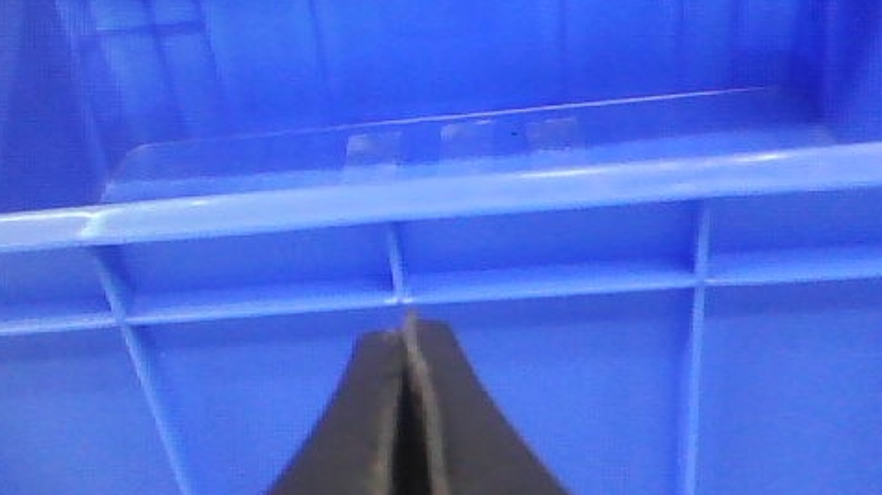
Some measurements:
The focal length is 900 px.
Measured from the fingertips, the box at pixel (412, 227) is 0.083 m away.
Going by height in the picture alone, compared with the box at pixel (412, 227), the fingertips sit lower.
